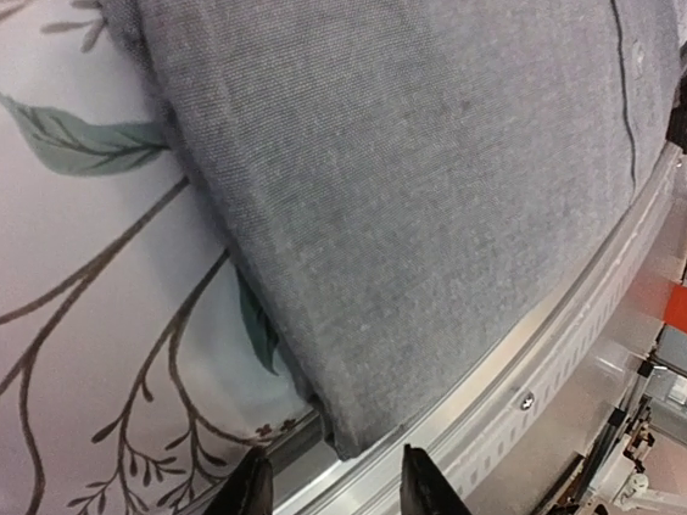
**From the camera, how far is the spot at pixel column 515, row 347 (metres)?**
0.166

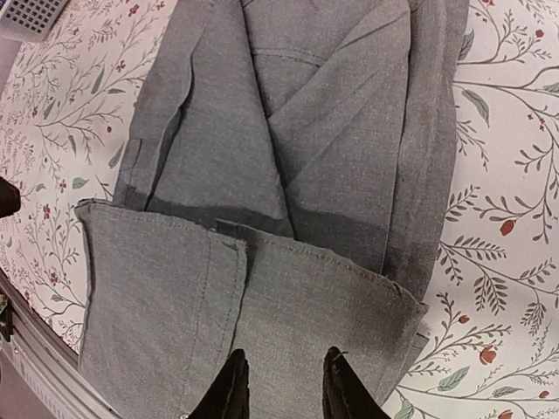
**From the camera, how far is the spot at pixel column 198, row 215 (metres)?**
0.175

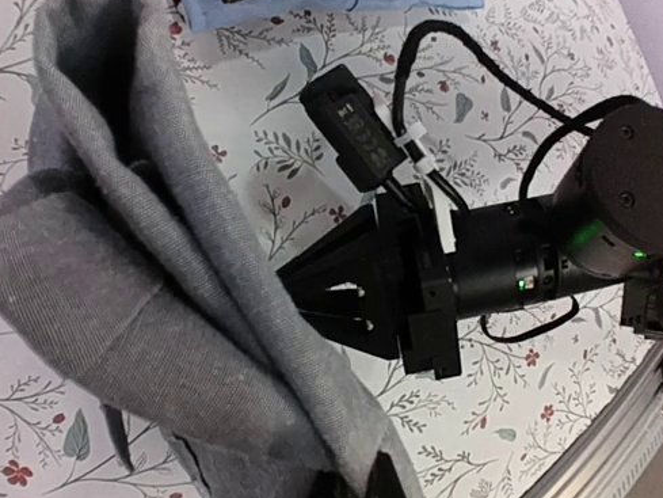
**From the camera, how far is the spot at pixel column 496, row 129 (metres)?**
0.395

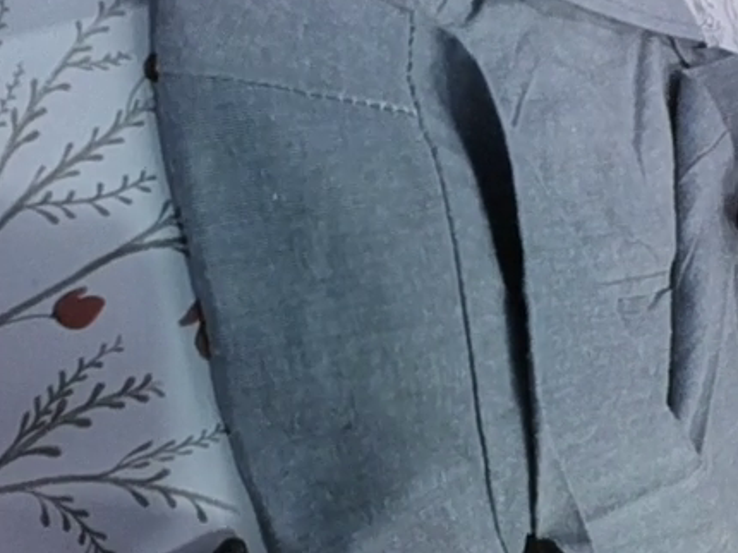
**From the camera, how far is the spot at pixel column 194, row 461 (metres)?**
0.094

